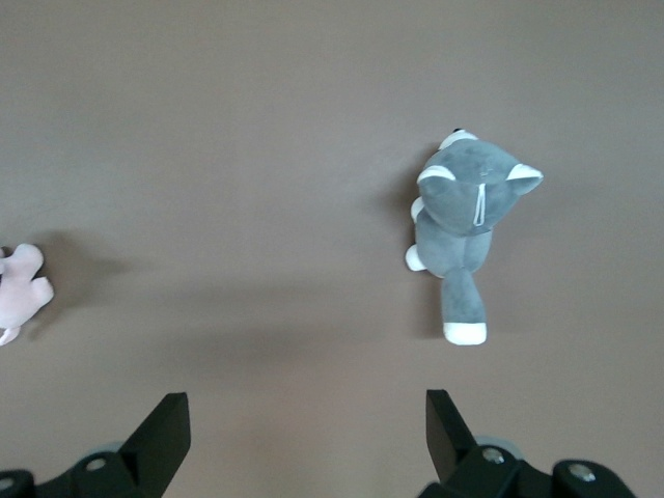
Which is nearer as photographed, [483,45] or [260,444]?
[483,45]

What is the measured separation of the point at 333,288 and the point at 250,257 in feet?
0.44

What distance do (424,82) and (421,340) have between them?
388mm

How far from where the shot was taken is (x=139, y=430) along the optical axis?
121mm

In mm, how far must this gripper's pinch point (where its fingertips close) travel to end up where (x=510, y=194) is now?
382

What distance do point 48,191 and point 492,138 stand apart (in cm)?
67.0

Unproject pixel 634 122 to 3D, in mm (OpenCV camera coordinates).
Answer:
(446, -190, 591)

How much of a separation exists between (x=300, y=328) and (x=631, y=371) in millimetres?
523

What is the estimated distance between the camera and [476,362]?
0.62 meters

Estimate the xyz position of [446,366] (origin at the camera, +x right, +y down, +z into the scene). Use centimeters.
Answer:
(17.5, 18.1, 62.4)

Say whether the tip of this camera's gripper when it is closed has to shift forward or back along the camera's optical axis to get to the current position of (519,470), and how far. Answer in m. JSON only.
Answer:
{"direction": "back", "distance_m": 0.065}

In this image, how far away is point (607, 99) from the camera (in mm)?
588

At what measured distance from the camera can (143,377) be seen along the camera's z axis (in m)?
0.62

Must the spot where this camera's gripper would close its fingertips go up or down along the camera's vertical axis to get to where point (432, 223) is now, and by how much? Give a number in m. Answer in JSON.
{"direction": "up", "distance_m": 0.095}

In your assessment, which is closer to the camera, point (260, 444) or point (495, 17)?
point (495, 17)

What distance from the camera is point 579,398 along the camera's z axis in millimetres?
628

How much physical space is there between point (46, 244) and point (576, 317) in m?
0.82

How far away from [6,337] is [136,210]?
0.26 meters

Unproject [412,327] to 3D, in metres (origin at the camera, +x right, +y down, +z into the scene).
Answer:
(0.120, 0.118, 0.619)

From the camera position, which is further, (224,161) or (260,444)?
(260,444)

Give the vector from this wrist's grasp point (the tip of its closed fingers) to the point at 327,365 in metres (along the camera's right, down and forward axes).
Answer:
(0.000, 0.119, 0.460)

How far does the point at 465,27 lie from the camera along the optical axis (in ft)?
1.90

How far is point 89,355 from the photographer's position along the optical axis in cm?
62.1

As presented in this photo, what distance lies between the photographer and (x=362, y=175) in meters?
0.60

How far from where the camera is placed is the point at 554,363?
0.62m
